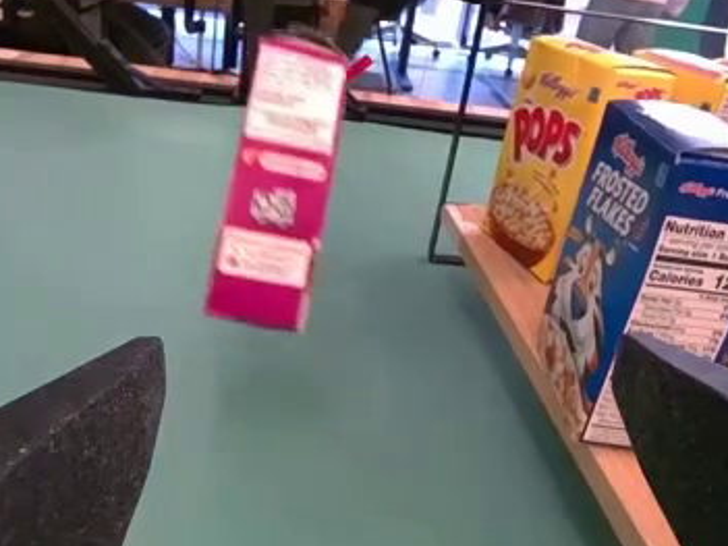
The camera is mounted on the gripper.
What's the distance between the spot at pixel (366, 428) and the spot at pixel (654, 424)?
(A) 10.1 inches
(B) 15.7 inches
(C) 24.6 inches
A
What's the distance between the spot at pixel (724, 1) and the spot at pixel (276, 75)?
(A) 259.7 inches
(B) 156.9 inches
B
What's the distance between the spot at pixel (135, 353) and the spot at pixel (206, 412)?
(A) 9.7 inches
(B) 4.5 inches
A
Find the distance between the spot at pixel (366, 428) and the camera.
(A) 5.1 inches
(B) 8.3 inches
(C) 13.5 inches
C
